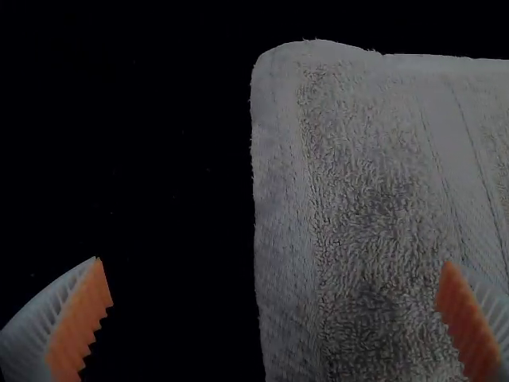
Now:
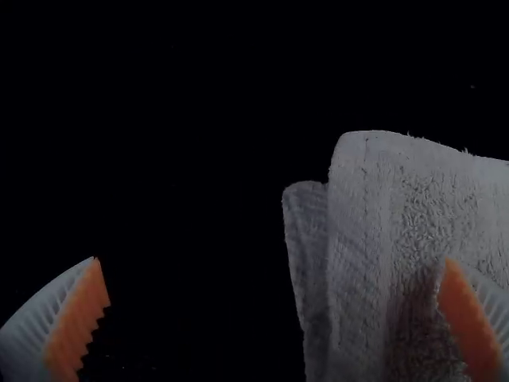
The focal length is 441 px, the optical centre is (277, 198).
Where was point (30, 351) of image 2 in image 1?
on the gripper
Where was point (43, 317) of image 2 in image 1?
on the gripper
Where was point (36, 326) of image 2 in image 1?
on the gripper
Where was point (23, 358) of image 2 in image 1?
on the gripper
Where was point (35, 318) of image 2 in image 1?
on the gripper
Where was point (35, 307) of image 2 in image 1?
on the gripper
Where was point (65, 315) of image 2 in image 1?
on the gripper
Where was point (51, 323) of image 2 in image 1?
on the gripper
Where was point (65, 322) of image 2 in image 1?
on the gripper
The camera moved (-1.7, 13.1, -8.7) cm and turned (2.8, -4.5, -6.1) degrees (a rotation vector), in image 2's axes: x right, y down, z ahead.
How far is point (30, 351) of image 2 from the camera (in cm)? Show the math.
Match in image 1: it moves with the camera, so can't triangulate
Depth: about 8.0 cm
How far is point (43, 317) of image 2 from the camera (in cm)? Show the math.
Match in image 1: it moves with the camera, so can't triangulate
Depth: about 9.0 cm
